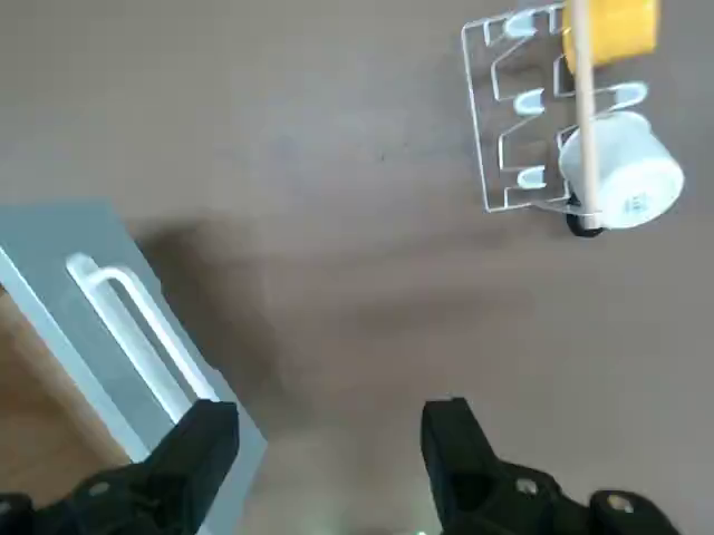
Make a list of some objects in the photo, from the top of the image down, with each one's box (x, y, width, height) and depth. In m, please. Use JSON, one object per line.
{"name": "yellow mug", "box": [563, 0, 96, 72], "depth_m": 0.378}
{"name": "white wire mug rack", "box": [462, 3, 186, 214], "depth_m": 0.535}
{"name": "white mug", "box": [559, 111, 125, 117], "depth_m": 0.405}
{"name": "gray drawer", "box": [0, 202, 266, 333], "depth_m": 0.338}

